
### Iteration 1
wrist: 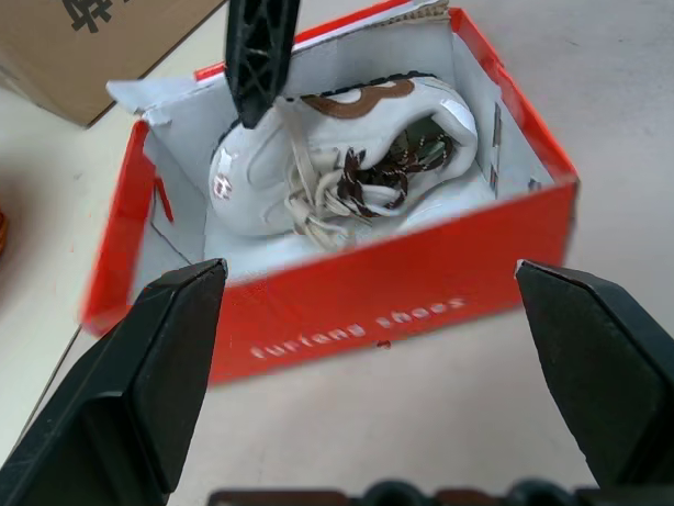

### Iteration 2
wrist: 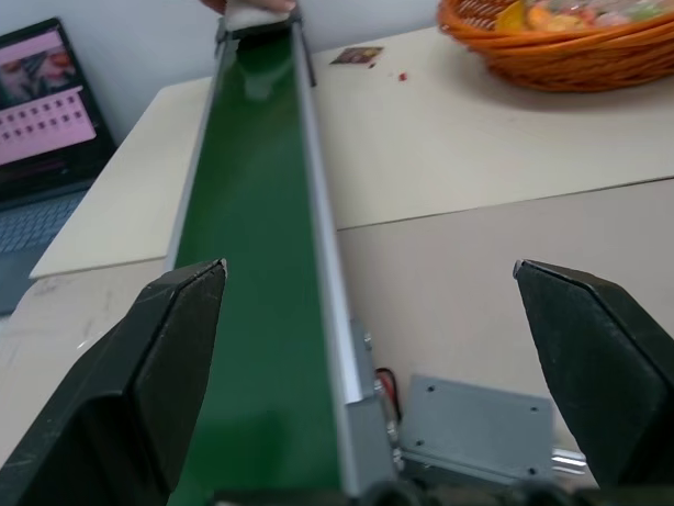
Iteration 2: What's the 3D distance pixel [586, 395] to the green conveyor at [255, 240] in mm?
174 mm
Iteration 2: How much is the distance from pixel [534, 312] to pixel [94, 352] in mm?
87 mm
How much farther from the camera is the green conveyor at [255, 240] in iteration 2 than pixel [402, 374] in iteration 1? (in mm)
31 mm
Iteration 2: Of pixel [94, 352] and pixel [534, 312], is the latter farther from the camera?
Yes
